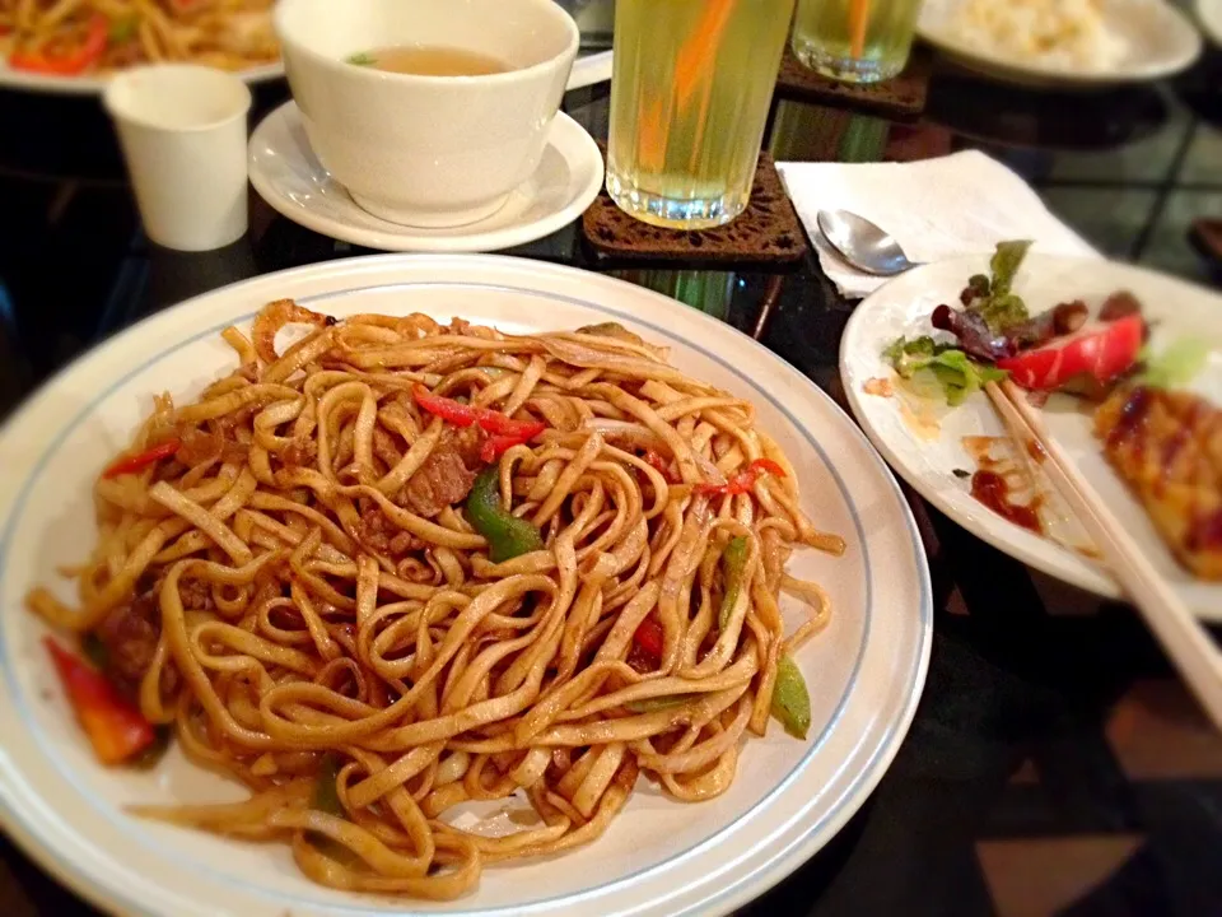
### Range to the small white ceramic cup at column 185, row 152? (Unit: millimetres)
442 millimetres

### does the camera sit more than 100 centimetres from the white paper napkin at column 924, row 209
No

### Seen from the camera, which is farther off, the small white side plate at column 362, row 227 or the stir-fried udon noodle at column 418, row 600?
The small white side plate

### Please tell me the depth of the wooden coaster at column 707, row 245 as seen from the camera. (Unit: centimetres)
56.1 centimetres

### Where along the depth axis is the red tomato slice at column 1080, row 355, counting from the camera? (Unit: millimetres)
437 millimetres

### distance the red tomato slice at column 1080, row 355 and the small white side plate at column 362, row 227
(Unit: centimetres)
28.1 centimetres

